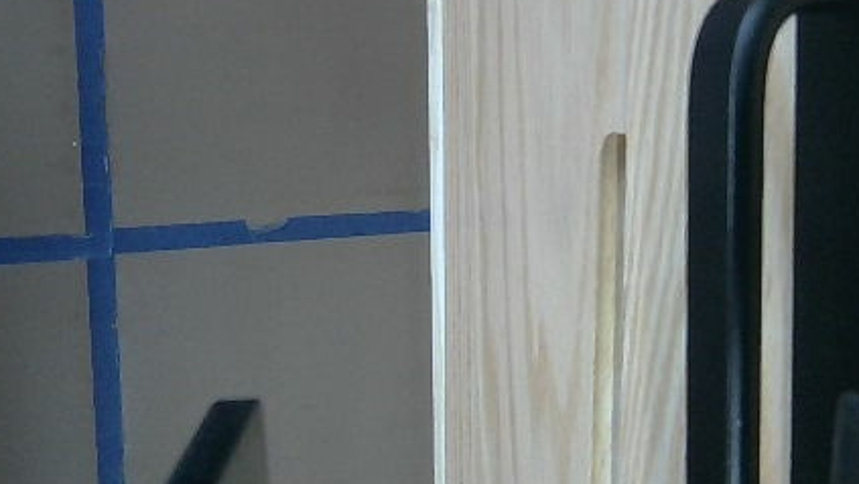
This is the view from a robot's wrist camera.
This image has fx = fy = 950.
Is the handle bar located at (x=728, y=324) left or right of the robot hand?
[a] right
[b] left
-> a
